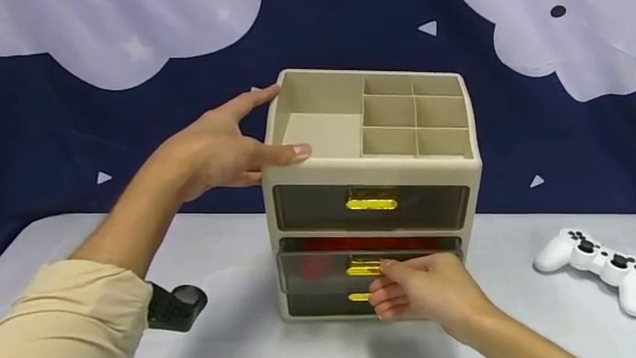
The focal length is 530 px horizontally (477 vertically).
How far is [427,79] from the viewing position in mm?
585

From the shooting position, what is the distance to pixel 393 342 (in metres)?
0.611

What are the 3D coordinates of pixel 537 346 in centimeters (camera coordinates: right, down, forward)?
(16.6, 14.2, 38.6)

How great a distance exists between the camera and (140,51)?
0.672 meters

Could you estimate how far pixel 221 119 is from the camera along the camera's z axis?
47.4 centimetres

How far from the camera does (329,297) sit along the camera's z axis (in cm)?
61.1

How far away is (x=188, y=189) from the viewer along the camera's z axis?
1.401 feet

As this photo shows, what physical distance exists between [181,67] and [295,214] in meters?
0.281

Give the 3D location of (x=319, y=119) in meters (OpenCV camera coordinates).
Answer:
(0.003, -0.075, 0.610)

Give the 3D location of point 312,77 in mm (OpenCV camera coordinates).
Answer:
(-5, -127, 609)

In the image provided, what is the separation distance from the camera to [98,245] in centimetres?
35.0

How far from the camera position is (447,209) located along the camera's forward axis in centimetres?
57.2

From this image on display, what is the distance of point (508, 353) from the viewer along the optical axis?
39.8 centimetres

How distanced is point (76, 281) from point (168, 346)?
0.357m

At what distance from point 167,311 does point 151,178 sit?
0.332ft

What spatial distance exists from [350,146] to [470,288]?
0.206 m
